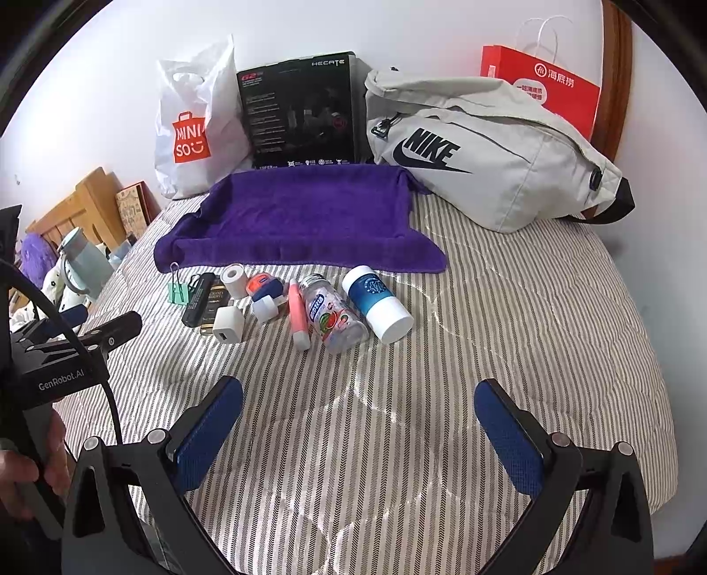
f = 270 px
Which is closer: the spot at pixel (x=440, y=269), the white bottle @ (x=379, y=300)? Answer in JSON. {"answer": "white bottle @ (x=379, y=300)"}
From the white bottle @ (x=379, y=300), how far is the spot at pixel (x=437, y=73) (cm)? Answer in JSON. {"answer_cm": 36.0}
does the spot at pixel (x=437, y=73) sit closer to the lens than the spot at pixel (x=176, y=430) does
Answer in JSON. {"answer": false}
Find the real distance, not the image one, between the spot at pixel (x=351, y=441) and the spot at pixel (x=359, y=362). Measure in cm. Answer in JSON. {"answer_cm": 7.2}
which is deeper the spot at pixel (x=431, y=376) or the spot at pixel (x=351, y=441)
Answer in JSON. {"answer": "spot at pixel (x=431, y=376)"}
